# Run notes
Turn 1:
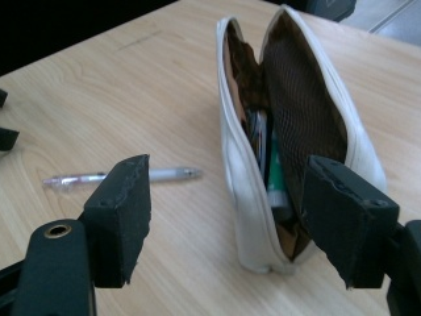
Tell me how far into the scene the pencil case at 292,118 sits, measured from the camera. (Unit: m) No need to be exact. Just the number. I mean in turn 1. 0.22
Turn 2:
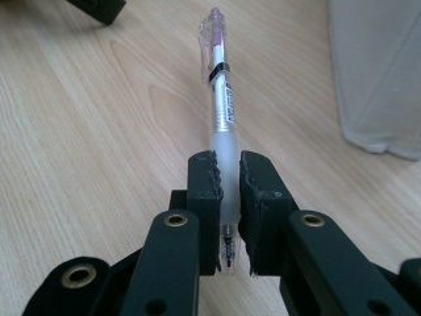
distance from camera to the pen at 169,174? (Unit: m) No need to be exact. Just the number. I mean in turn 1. 0.26
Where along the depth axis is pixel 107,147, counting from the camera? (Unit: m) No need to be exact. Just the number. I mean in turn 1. 0.30
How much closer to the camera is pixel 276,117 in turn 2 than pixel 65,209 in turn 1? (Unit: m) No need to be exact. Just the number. 0.08
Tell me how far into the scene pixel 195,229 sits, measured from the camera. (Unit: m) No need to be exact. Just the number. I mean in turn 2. 0.07
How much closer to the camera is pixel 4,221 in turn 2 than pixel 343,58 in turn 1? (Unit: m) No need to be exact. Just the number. 0.26
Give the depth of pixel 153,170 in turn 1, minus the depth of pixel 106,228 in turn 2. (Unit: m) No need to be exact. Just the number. 0.13
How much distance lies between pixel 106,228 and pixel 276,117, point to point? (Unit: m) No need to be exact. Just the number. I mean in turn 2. 0.11
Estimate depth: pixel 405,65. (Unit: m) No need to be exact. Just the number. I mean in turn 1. 0.37
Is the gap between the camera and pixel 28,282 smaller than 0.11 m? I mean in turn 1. yes
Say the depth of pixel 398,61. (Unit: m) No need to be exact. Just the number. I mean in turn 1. 0.38
